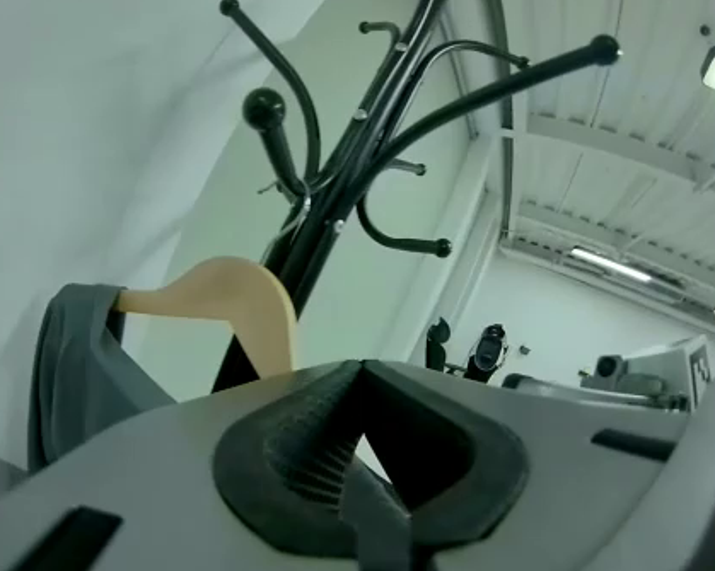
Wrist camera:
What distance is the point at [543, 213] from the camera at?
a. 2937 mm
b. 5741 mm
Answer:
a
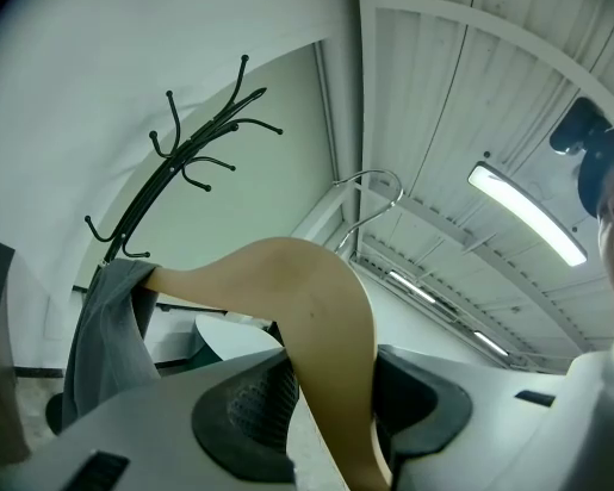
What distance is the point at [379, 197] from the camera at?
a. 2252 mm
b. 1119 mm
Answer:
a
